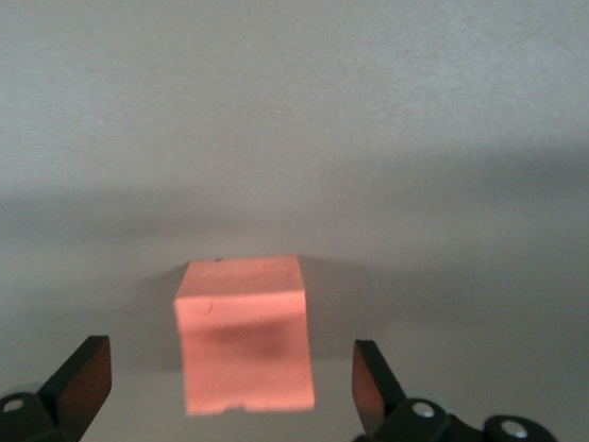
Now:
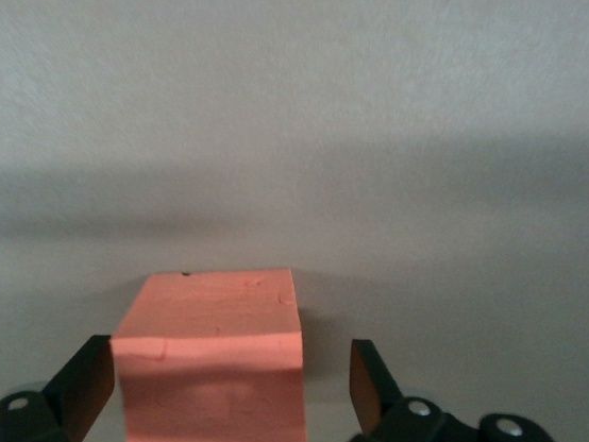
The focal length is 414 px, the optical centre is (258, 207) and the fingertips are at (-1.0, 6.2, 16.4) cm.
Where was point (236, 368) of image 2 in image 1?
[259, 319]
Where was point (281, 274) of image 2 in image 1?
[289, 258]
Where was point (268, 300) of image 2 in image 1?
[280, 275]
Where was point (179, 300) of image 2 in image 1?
[215, 276]
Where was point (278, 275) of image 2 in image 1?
[287, 259]
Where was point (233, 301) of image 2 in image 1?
[255, 276]
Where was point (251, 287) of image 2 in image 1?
[267, 267]
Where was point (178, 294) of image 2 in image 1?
[214, 273]
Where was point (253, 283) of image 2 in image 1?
[269, 264]
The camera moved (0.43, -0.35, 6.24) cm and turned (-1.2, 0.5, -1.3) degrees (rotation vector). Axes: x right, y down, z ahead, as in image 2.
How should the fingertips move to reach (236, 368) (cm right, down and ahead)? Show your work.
In image 1: (259, 319)
Lens distortion: small
Without the rotation = (259, 319) rotated by (1.2, -0.5, 1.3) degrees = (253, 310)
Parallax in y = 310 - 368 = -58 px
Pixels from centre = 310 - 207 = 103 px
Depth = (focal length × move down - pixels from centre × move ahead) / parallax = (414 × (-0.35) - 103 × 6.24) / (-58) = (-144.9 - 642.72) / (-58) = -787.62 / (-58) = 13.6 cm
Right of the camera = (x - centre x) × depth / focal length = (236 - 258) × 13.6 / 414 = -0.7 cm
Down from the camera = (y - centre y) × depth / focal length = (368 - 207) × 13.6 / 414 = 5.3 cm
Offset = (right, down, depth) - fingertips = (-0.7, 5.3, 13.6) - (-1.0, 6.2, 16.4) = (0.3, -0.9, -2.8) cm
Between the fingers? maybe
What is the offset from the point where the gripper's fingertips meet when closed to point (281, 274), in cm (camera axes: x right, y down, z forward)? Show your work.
In image 1: (289, 258)
Lens distortion: small
Without the rotation = (289, 258) rotated by (1.2, -0.5, 1.3) degrees = (284, 250)
Parallax in y = 250 - 274 = -24 px
Pixels from centre = 250 - 207 = 43 px
Depth = (focal length × move down - pixels from centre × move ahead) / parallax = (414 × (-0.35) - 43 × 6.24) / (-24) = (-144.9 - 268.32) / (-24) = -413.22 / (-24) = 17.2 cm
Right of the camera = (x - centre x) × depth / focal length = (281 - 258) × 17.2 / 414 = 1.0 cm
Down from the camera = (y - centre y) × depth / focal length = (274 - 207) × 17.2 / 414 = 2.8 cm
Offset = (right, down, depth) - fingertips = (1.0, 2.8, 17.2) - (-1.0, 6.2, 16.4) = (2.0, -3.4, 0.8) cm
Between the fingers? no
